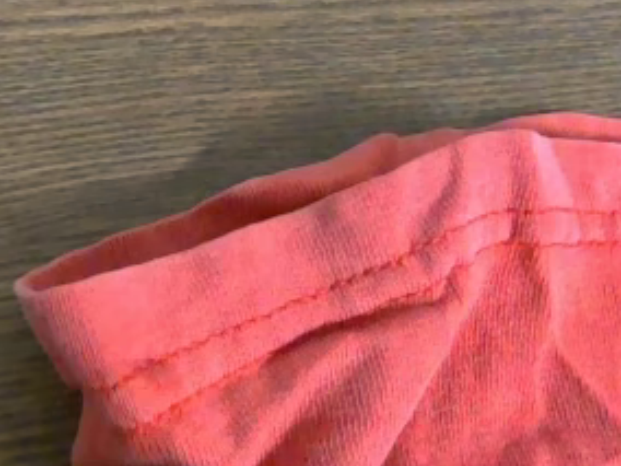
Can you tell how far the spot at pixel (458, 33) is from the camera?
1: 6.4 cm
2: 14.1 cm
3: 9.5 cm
2
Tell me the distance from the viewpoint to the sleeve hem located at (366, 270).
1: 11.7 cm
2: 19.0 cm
1
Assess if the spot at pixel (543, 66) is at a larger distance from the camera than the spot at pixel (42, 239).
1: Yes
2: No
1
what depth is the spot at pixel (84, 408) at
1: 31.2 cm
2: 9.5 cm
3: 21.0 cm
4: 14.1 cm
2
